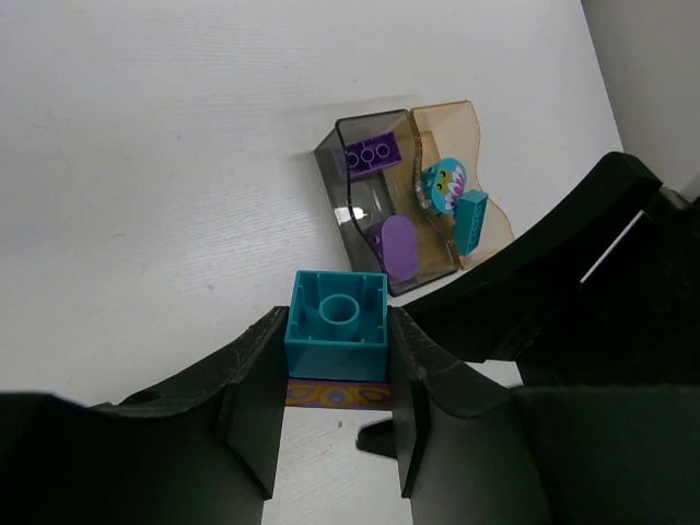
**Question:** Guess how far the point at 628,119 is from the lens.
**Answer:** 68.0 cm

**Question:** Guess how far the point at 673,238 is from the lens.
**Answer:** 13.1 cm

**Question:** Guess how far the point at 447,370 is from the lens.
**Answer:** 8.8 cm

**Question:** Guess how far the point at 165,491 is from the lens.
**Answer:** 5.8 cm

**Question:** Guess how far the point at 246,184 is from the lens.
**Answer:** 38.4 cm

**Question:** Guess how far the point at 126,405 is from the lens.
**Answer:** 6.8 cm

